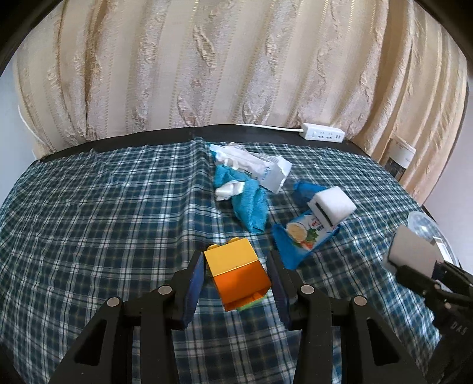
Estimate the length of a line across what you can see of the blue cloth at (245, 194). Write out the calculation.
Real size ≈ 3.8 cm
Endpoints: (232, 204), (259, 184)
Size in the image = √((259 - 232)² + (204 - 184)²) = 34 px
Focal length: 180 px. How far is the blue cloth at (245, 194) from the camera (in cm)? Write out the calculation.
Distance = focal length × real size / size in the image = 180 × 3.8 / 34 = 20.1 cm
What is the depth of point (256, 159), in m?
0.27
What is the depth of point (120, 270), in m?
0.16
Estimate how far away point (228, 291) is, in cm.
10.1
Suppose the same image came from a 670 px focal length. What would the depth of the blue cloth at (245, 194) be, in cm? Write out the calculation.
Distance = focal length × real size / size in the image = 670 × 3.8 / 34 = 74.9 cm
